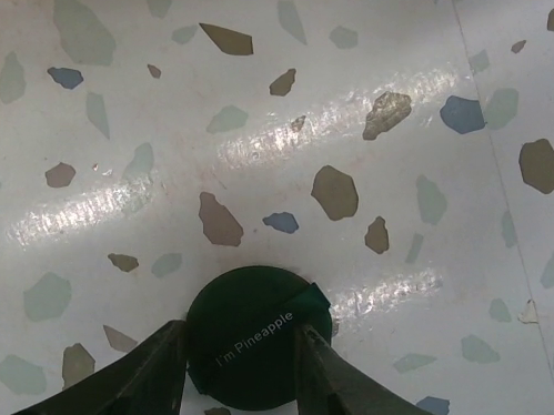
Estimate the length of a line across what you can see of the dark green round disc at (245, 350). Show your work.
True size ≈ 5.1 cm
Opposite edges: (219, 400), (288, 271)
Size in pixels = √((288 - 219)² + (400 - 271)²) = 146 px
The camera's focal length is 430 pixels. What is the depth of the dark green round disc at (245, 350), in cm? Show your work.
Distance = focal length × true size / size in pixels = 430 × 5.1 / 146 = 15.0 cm
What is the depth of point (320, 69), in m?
0.14
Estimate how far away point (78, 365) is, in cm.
15.4
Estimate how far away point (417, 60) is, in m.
0.14
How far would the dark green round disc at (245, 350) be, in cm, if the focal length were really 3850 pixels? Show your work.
Distance = focal length × true size / size in pixels = 3850 × 5.1 / 146 = 134.5 cm
